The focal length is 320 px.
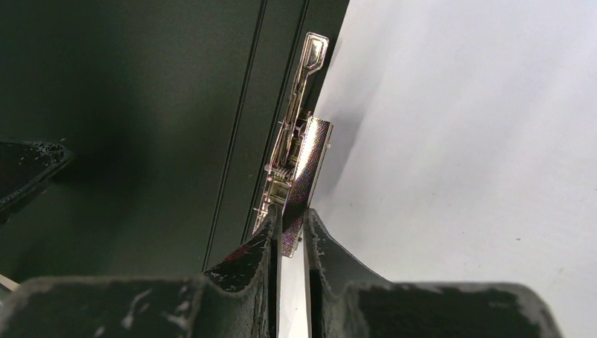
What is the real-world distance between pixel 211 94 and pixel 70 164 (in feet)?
0.380

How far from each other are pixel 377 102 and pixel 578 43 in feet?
0.255

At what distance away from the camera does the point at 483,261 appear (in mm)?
150

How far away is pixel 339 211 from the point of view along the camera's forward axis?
0.164 metres

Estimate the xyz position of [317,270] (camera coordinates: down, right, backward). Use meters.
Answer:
(0.025, 0.005, -0.079)

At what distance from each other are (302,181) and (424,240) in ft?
0.221

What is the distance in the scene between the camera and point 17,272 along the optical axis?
252 mm

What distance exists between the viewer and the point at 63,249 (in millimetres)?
231

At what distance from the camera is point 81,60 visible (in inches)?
7.30

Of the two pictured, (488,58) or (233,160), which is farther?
(233,160)

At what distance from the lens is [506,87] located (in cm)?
13.0

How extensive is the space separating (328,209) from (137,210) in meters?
0.122

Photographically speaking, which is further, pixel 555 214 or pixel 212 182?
pixel 212 182

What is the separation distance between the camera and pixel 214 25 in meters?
0.158

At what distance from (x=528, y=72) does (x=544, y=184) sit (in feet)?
0.157

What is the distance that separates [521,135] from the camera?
0.436 ft

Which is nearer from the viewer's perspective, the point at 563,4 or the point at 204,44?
the point at 563,4

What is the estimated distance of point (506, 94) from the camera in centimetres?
13.1

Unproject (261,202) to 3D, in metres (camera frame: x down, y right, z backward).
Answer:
(0.017, -0.019, -0.164)

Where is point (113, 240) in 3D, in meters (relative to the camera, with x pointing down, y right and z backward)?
(0.047, -0.123, -0.214)

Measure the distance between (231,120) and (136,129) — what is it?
0.203ft

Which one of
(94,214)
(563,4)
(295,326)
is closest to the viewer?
(563,4)

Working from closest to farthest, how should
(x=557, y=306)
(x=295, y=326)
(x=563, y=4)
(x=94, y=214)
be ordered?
(x=563, y=4), (x=557, y=306), (x=295, y=326), (x=94, y=214)
